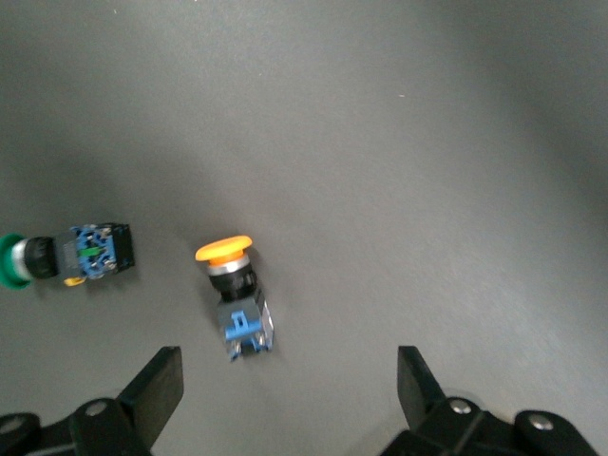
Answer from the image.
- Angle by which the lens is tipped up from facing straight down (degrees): 3
